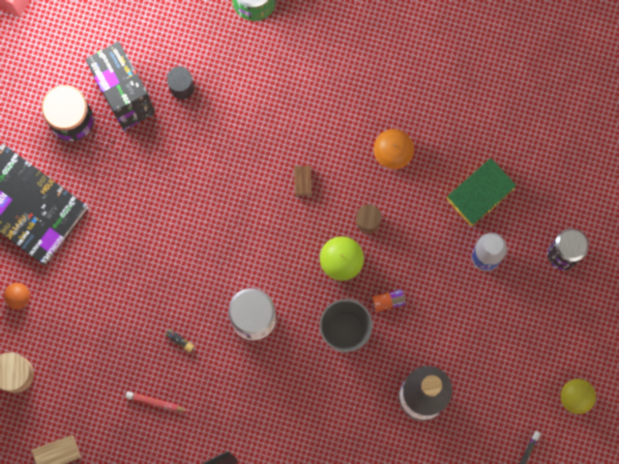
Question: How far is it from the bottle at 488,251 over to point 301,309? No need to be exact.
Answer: 0.3 m

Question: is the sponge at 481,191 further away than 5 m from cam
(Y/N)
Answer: N

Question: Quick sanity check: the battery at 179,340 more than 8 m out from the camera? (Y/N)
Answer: N

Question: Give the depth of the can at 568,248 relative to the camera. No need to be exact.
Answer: 3.4 m

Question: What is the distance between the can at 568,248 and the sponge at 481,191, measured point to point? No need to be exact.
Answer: 0.2 m

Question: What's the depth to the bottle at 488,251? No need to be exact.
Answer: 3.4 m

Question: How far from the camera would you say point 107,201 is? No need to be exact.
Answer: 3.5 m

